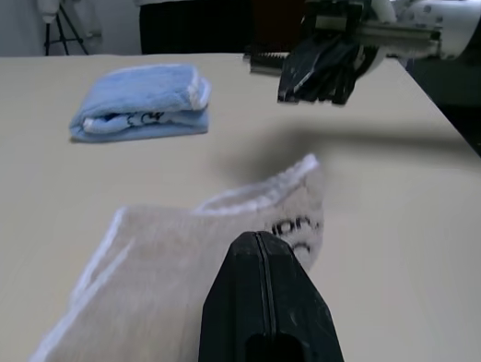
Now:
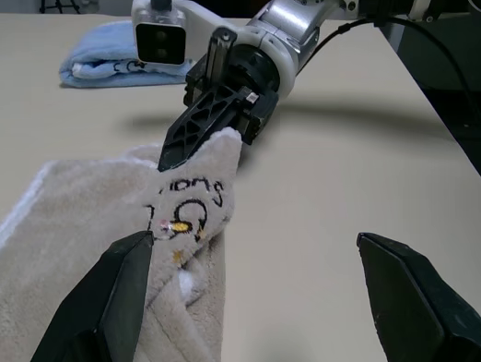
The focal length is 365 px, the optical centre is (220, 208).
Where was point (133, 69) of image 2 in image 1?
[147, 121]
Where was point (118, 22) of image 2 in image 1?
[128, 69]
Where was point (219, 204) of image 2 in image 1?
moved
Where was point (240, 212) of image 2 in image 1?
hidden
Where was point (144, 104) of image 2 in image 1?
[160, 159]
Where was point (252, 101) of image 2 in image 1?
moved
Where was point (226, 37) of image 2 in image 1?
moved
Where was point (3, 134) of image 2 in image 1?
[13, 202]
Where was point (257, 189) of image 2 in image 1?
hidden
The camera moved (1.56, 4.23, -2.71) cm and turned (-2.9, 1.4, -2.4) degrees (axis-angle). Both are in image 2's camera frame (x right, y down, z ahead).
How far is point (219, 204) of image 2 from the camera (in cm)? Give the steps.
Match in image 1: it moved, so can't triangulate
Depth ~ 20.4 cm
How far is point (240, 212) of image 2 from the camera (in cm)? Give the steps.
Match in image 1: hidden, so can't triangulate
Depth ~ 26.4 cm
